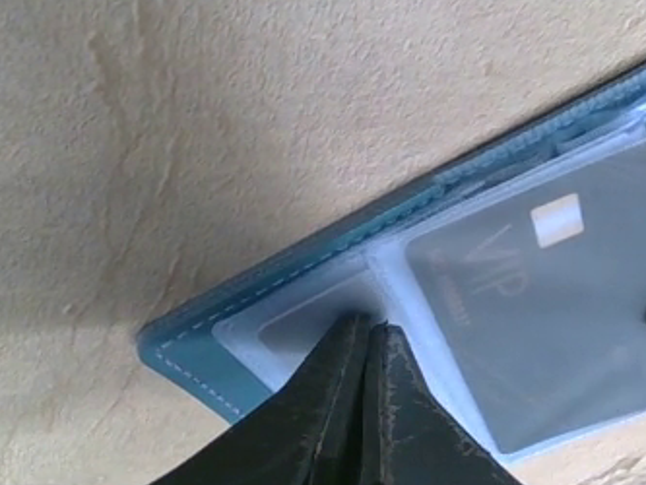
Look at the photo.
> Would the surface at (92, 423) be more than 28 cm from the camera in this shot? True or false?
False.
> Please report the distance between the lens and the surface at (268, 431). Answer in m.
~0.094 m.
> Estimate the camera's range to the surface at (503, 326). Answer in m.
~0.161 m.
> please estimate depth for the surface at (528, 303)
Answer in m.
~0.158 m.
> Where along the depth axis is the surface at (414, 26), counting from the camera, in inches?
~4.4 in.
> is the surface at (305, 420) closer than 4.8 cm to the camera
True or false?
False.
